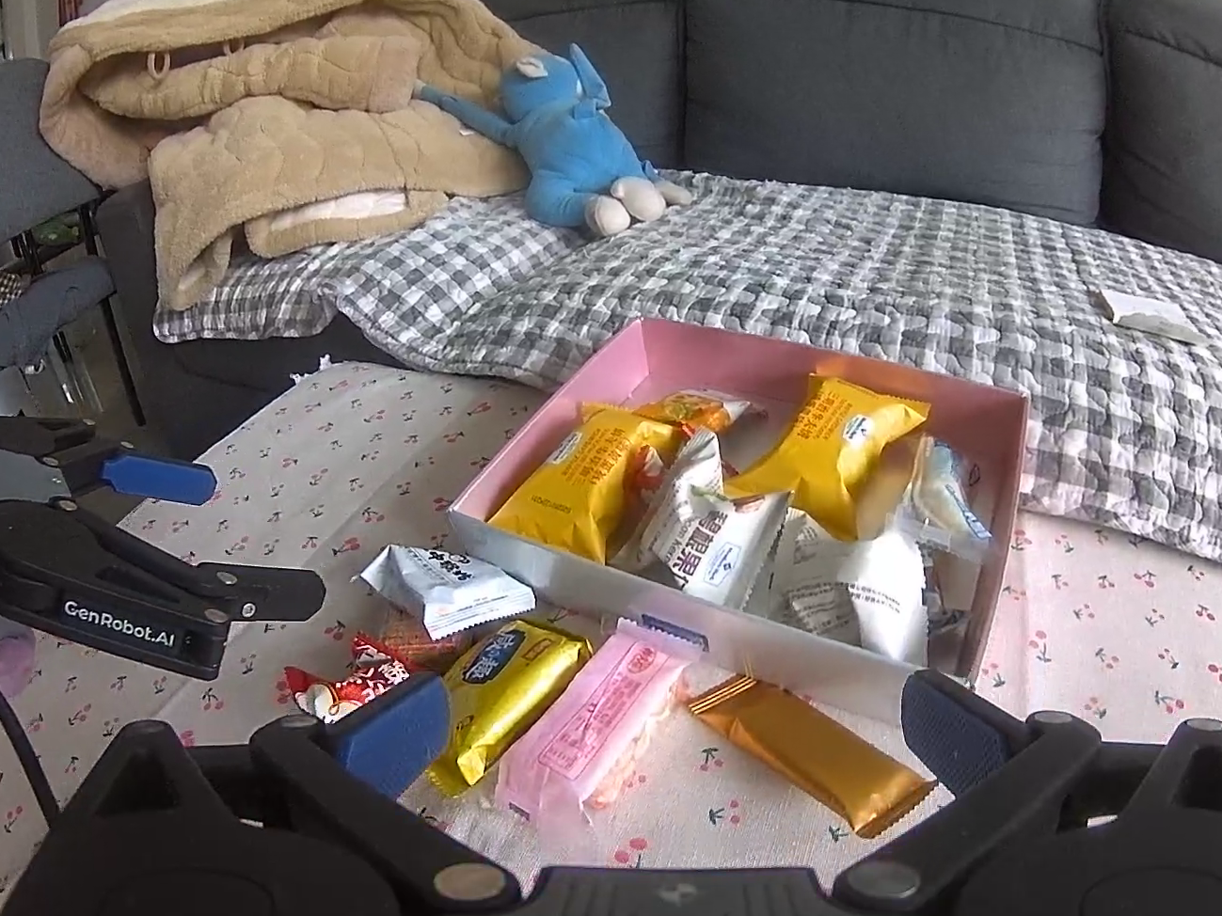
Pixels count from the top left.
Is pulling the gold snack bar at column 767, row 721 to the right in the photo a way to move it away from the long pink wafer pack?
Yes
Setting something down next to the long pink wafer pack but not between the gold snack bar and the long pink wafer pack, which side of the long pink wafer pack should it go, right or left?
Left
